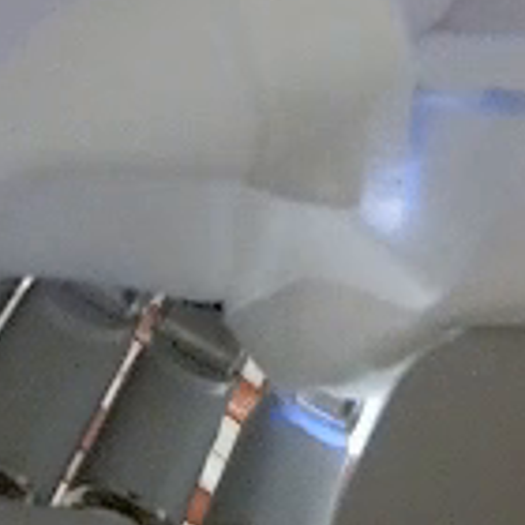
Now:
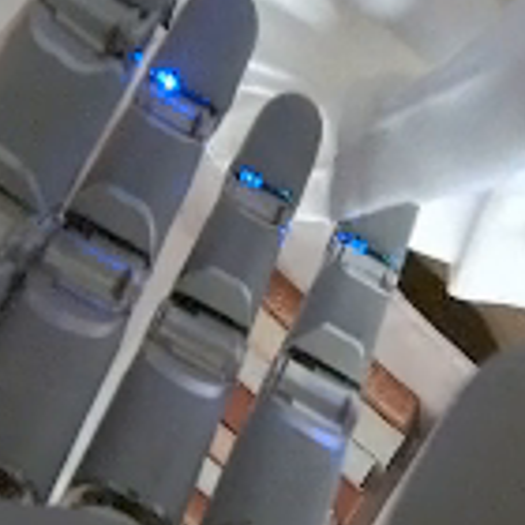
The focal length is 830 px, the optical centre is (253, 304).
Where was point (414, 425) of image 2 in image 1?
hidden
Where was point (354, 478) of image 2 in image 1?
hidden
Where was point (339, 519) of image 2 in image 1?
out of view
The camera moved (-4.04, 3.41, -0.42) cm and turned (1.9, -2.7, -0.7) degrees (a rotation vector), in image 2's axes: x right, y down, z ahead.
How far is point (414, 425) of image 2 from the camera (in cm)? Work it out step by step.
Same point in image 1: hidden, so can't triangulate
Estimated depth ≈ 47.9 cm
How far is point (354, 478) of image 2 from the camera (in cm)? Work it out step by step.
Same point in image 1: hidden, so can't triangulate
Estimated depth ≈ 46.6 cm
